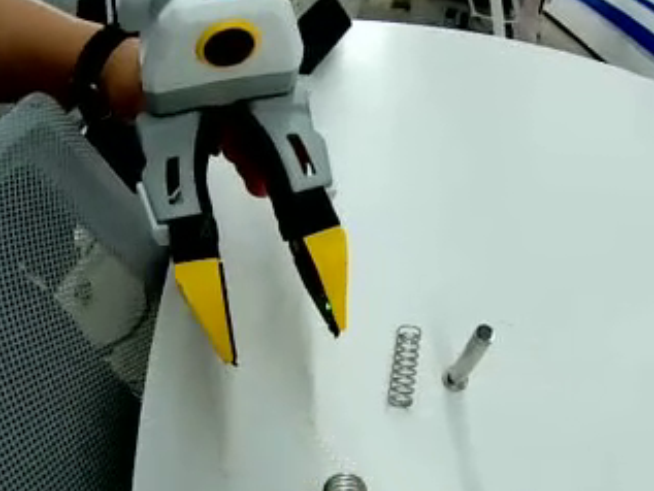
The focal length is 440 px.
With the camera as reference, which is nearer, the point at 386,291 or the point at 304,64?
the point at 386,291

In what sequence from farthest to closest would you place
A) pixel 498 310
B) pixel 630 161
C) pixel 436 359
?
1. pixel 630 161
2. pixel 498 310
3. pixel 436 359

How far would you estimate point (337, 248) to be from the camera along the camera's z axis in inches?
7.76

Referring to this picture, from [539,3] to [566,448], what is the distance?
8.316 ft

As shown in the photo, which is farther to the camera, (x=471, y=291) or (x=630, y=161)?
(x=630, y=161)

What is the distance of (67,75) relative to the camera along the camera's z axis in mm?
246

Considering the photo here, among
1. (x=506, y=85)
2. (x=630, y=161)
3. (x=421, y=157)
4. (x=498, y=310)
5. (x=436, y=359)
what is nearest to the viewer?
(x=436, y=359)

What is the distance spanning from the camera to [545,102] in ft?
1.71

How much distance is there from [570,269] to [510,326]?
9.1 centimetres

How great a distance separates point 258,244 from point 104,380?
14.9 cm

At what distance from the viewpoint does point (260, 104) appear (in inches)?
8.43

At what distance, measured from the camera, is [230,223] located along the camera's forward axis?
339mm

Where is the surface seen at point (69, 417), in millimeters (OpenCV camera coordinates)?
(-156, 96, 212)

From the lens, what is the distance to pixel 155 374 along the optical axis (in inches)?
9.92

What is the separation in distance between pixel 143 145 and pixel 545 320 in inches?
11.13

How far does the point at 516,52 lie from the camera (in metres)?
0.64

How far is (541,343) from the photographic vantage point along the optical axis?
27.3 cm

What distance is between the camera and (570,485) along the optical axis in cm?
20.5

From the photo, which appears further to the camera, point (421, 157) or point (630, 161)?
point (630, 161)

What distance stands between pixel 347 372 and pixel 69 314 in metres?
0.18

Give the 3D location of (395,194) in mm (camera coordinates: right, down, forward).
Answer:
(57, -44, 367)

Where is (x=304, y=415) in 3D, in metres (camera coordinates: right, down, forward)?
(-0.014, 0.098, 0.238)

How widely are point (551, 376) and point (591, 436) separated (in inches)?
1.98
